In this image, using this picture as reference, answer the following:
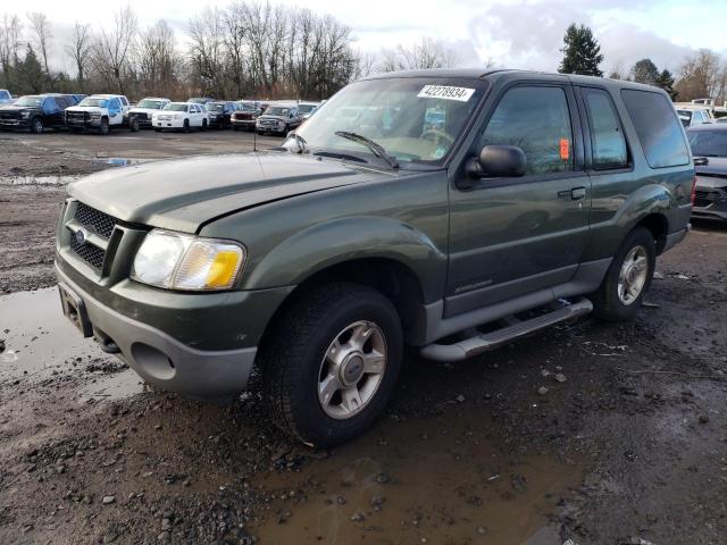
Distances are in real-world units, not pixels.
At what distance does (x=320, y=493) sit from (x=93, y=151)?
68.7 feet

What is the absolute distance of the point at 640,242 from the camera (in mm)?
4922

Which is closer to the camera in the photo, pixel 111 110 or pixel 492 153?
pixel 492 153

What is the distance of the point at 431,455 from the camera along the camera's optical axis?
3074 mm

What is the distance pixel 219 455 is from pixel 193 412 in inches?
19.0

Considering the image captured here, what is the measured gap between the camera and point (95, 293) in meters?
2.77

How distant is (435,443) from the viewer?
3.19m

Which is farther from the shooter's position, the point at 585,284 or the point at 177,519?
the point at 585,284

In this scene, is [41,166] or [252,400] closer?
[252,400]

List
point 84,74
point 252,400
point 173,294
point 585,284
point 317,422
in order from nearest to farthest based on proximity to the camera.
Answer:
point 173,294, point 317,422, point 252,400, point 585,284, point 84,74

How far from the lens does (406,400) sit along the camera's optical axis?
3.63 m

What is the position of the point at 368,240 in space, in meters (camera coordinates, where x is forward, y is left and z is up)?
(2.86, -0.02, 0.16)

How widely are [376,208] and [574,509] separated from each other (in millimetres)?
1683

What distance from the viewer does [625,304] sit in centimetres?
496

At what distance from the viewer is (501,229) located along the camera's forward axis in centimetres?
352

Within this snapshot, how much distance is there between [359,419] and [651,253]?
3337mm

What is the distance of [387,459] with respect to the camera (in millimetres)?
3033

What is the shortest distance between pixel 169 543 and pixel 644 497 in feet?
7.06

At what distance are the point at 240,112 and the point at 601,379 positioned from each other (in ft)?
119

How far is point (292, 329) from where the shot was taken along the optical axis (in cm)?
277

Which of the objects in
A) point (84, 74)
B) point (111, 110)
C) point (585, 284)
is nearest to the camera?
point (585, 284)

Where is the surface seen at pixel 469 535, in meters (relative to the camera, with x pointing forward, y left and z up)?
(2.52, -0.46, -1.13)

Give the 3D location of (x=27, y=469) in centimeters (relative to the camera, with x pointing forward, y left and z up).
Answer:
(281, 160, -94)
